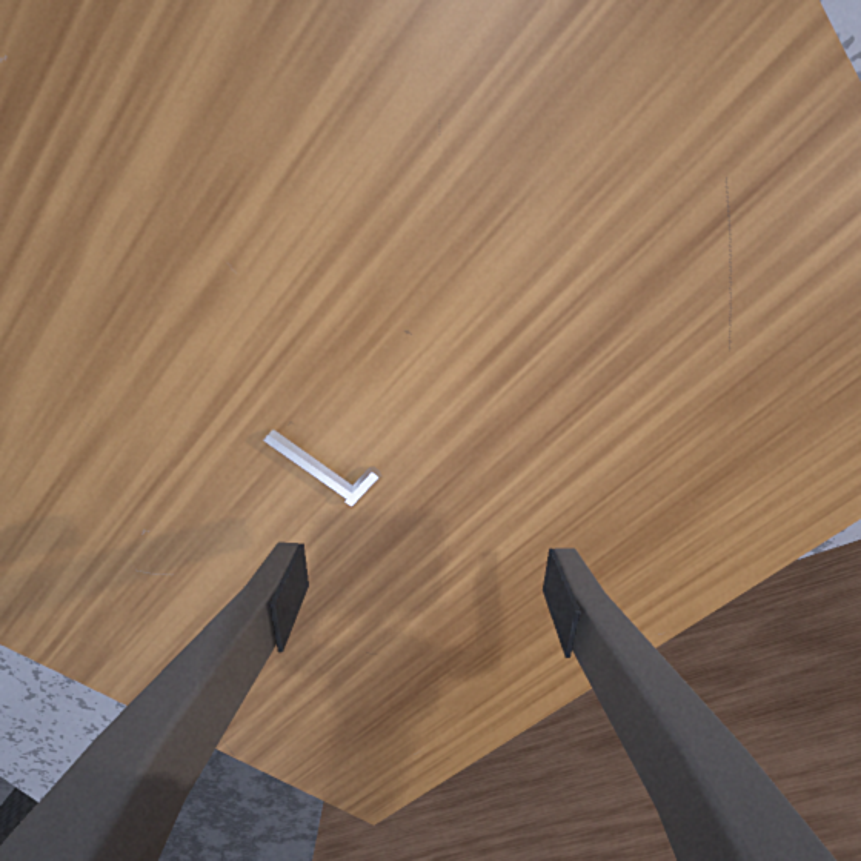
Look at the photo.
Measured at the fingertips, my distance to the hex key is 7.9 cm.
Before approaching point <634, 46>, the arm must first move 6.6 cm right and 14.8 cm up.
In the plane normal to the approach direction, the tool must move to align with point <328, 179> by 3.5 cm left and 11.2 cm up.
To be level with point <715, 214>, the gripper must still advance 7.1 cm.
